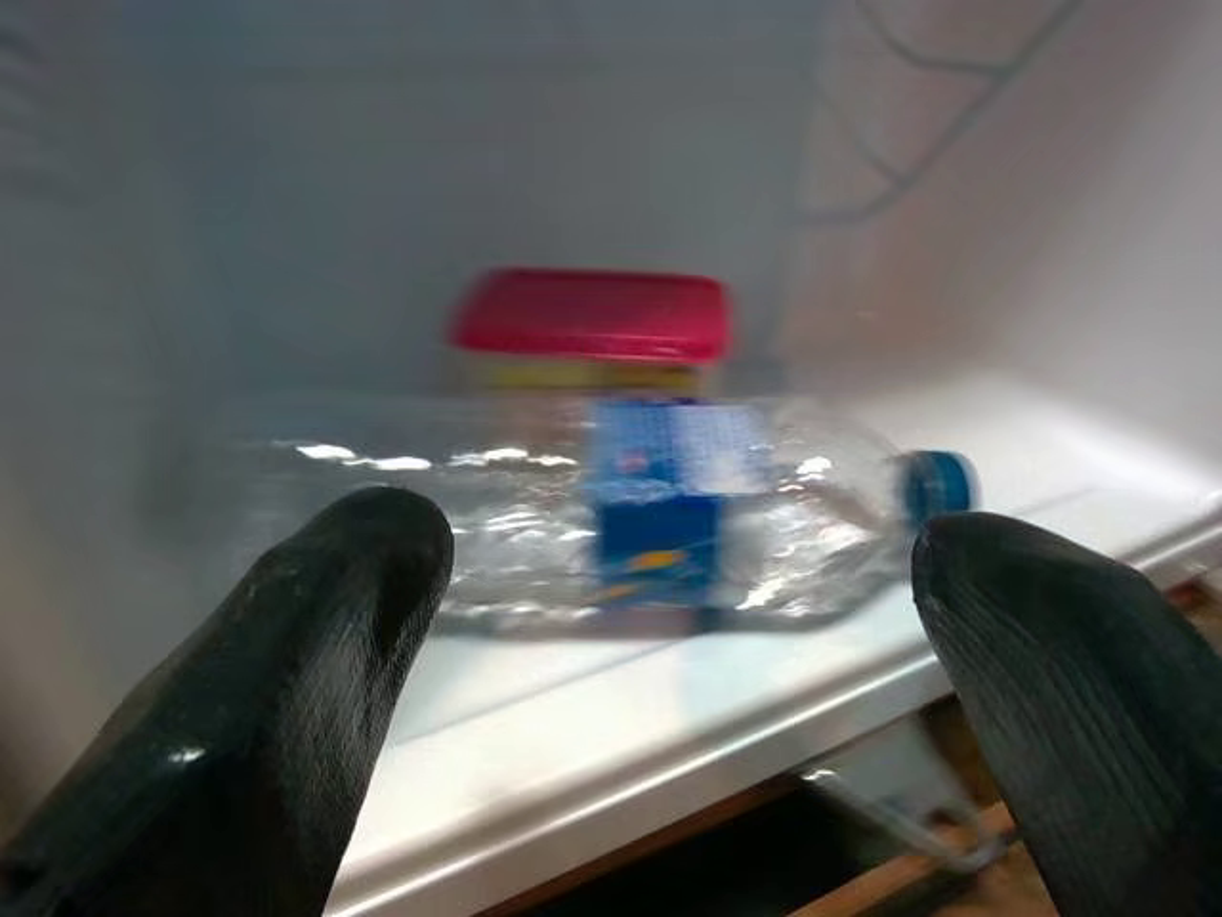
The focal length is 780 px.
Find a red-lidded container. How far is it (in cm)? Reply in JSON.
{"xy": [537, 329], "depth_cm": 23.9}
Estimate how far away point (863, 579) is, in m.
0.230
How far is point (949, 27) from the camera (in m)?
0.324
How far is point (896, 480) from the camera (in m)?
0.229
